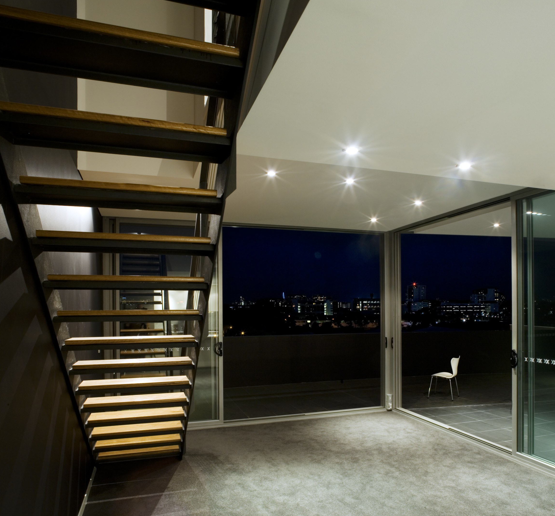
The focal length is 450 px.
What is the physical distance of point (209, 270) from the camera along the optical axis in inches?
91.6

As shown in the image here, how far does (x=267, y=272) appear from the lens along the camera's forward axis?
9792mm

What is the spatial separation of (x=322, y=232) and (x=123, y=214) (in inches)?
128

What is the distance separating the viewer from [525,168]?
3063 millimetres

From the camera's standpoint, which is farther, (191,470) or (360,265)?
(360,265)

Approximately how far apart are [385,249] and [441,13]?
17.1 feet

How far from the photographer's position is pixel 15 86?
1934mm

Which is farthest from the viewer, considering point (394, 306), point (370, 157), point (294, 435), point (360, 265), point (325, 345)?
point (360, 265)

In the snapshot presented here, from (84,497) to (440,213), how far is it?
462 cm

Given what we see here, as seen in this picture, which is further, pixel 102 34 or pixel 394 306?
pixel 394 306

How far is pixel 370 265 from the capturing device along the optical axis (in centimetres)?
1037

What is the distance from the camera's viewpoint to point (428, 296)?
1020 centimetres

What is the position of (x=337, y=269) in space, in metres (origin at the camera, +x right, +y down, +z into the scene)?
(1.35, 0.25, 9.96)

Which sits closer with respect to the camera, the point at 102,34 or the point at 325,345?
the point at 102,34

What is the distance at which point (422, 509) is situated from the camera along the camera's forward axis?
3221 millimetres

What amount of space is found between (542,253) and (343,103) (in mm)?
2910

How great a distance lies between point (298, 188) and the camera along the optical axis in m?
4.28

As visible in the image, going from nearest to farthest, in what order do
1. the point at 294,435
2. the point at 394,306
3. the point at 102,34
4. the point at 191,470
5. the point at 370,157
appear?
the point at 102,34, the point at 370,157, the point at 191,470, the point at 294,435, the point at 394,306

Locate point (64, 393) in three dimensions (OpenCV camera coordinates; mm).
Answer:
(-1314, 838, 2812)

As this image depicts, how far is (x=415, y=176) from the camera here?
12.4 feet

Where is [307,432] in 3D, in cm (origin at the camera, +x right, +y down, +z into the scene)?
(34, 202, 517)

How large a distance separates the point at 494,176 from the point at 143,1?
3.99 metres

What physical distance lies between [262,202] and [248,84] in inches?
107
